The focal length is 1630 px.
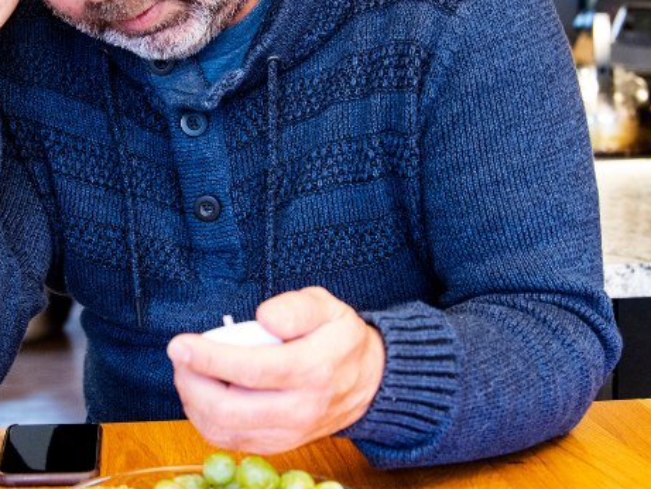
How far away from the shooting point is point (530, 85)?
1.39 metres

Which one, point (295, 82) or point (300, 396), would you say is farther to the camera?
point (295, 82)

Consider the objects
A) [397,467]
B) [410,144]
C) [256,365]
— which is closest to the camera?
[256,365]

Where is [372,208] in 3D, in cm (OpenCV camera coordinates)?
(4, -3, 149)

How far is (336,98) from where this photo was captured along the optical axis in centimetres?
146

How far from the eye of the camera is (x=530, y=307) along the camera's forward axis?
1.31 m

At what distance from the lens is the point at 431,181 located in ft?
4.64

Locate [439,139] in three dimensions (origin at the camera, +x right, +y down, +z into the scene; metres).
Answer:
(0.10, -0.09, 1.41)

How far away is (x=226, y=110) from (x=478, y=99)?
9.2 inches

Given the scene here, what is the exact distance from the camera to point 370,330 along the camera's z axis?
113cm

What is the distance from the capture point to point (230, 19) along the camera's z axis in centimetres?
147

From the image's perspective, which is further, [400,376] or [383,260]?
[383,260]

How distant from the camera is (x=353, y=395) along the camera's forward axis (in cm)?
111

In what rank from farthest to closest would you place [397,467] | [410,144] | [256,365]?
[410,144], [397,467], [256,365]

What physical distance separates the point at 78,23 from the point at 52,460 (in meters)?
0.39

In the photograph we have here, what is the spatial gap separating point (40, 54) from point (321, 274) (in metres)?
0.34

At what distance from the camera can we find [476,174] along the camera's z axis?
4.49 ft

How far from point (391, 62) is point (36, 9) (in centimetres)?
37

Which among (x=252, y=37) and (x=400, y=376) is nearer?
(x=400, y=376)

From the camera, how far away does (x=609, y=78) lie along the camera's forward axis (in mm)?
3291

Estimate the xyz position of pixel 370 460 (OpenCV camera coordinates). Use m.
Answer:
(0.03, 0.16, 1.20)

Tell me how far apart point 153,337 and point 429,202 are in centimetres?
30

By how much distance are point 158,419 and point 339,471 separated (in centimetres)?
36
